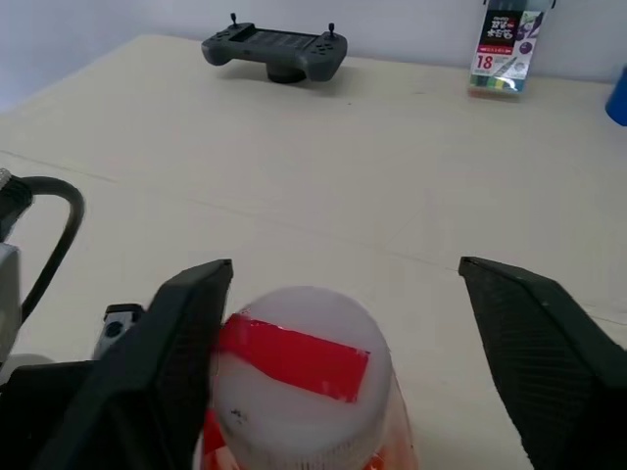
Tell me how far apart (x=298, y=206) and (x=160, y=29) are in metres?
0.579

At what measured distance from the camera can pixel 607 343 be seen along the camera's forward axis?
0.202 feet

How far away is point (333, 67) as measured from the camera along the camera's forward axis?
49.6 cm

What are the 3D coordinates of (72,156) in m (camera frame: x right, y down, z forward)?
(-0.288, -0.097, 0.461)

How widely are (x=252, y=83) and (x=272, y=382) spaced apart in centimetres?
55.7

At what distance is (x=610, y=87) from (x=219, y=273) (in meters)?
0.620

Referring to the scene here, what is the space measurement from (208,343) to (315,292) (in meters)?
0.029

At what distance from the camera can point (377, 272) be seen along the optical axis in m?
0.310

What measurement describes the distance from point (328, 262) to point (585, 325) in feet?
0.842

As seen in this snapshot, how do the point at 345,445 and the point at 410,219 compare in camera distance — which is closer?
the point at 345,445

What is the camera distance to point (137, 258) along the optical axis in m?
0.335

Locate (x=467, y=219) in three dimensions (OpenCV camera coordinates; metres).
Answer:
(0.141, -0.014, 0.346)

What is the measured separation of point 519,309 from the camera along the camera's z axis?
75mm

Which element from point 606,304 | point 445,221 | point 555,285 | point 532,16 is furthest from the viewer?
point 532,16

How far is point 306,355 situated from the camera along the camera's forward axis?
81 mm

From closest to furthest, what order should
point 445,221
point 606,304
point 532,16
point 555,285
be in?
point 555,285 < point 606,304 < point 445,221 < point 532,16

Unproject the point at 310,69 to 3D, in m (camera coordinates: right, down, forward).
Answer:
(-0.001, -0.214, 0.492)

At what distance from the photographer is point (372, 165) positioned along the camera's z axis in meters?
0.409

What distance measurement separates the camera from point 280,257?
1.074 ft

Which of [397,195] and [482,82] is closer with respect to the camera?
[397,195]

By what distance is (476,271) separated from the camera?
0.097 m

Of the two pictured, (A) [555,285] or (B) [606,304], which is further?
(B) [606,304]
